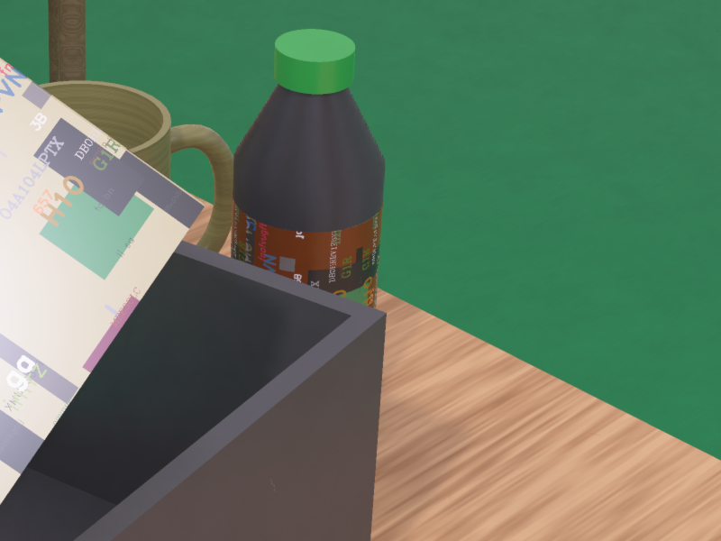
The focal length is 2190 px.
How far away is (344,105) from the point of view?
0.82 metres

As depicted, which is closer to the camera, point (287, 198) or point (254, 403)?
point (254, 403)

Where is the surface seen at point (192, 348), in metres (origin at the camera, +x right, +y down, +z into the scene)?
(-0.059, 0.027, 0.765)

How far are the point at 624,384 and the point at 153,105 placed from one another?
4.985ft

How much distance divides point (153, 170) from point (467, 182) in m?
2.12

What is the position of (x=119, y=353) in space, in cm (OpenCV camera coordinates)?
(-8.6, 3.0, 78.5)

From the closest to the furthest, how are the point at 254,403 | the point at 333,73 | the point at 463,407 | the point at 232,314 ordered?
the point at 254,403, the point at 232,314, the point at 333,73, the point at 463,407

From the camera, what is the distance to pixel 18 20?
121.71 inches

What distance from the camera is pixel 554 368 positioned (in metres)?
2.37

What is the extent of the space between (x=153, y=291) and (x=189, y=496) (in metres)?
0.14

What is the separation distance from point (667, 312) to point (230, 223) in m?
1.61

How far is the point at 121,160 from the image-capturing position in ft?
2.06

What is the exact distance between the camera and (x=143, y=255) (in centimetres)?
62.3

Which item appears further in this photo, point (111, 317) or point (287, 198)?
point (287, 198)

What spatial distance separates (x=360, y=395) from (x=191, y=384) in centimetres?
7.6

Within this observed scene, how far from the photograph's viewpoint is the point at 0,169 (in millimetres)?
616

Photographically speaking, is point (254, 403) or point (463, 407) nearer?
point (254, 403)

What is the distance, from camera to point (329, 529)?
2.414ft

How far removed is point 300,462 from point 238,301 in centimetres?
7.1

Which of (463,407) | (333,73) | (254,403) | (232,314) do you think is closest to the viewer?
(254,403)

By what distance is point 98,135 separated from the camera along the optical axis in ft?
2.05

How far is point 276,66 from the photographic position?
815 millimetres

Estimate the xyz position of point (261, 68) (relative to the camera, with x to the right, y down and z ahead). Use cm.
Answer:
(-13.5, -27.7, 299.7)
